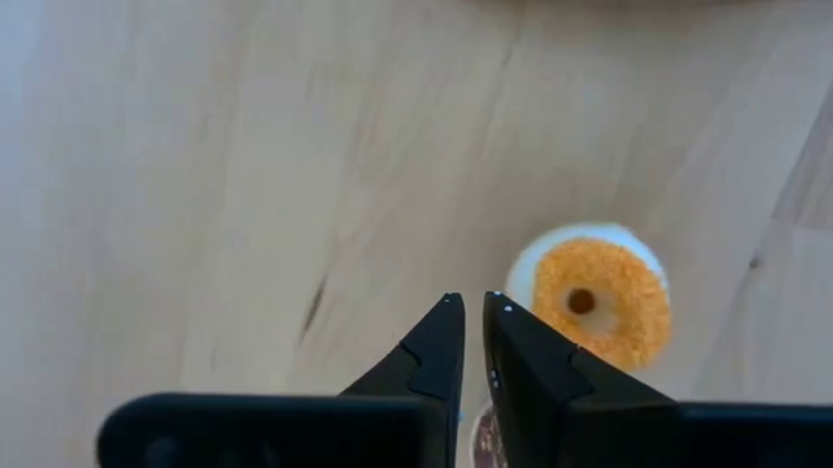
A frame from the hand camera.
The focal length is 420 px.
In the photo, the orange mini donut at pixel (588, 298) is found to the right of the gripper.
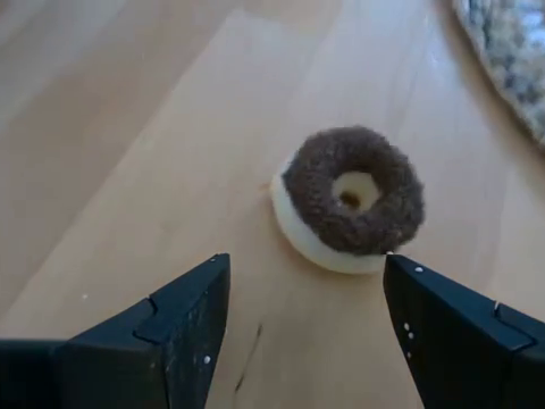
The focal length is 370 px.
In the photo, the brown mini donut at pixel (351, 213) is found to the right of the gripper.
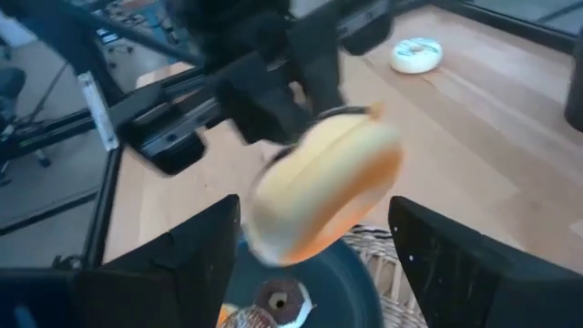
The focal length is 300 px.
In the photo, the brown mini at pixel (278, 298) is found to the left of the gripper.
